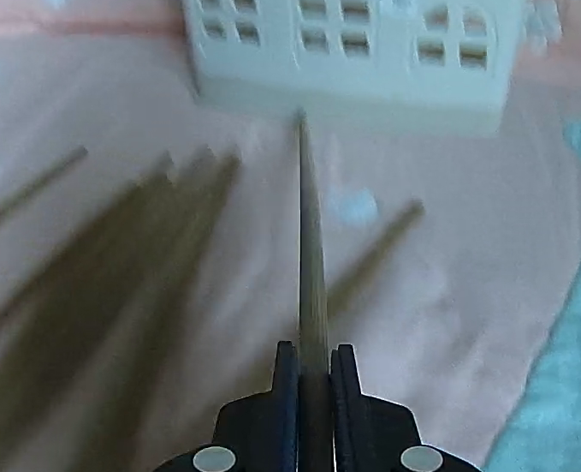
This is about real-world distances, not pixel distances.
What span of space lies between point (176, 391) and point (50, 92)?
272 mm

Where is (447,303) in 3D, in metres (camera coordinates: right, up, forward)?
(0.063, -0.028, 0.206)

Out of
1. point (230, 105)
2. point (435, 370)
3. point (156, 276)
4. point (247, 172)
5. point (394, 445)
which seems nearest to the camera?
point (394, 445)

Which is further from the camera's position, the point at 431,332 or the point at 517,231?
the point at 517,231

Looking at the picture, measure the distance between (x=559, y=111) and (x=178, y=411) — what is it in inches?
11.18

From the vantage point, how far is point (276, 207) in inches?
9.90

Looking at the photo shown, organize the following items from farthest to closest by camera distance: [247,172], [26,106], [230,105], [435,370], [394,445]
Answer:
1. [26,106]
2. [230,105]
3. [247,172]
4. [435,370]
5. [394,445]

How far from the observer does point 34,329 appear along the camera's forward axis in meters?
0.21

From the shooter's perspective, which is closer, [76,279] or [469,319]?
[469,319]

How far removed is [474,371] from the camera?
0.18 meters

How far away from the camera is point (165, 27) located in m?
0.40

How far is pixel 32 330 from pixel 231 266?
0.305 feet

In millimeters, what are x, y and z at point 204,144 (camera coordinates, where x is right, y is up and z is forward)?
(-48, 51, 291)

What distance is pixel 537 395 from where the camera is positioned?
0.17 meters

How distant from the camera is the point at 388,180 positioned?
26.3 cm

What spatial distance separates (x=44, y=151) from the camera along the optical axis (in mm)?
301

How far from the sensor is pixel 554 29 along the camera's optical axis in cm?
31.5

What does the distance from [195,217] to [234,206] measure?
20mm

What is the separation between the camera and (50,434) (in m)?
0.17

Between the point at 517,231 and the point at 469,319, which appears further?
the point at 517,231

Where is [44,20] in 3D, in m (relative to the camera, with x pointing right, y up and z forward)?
(-0.245, 0.211, 0.449)

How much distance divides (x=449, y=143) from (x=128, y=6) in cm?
29.7

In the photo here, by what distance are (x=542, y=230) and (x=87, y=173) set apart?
0.795 ft
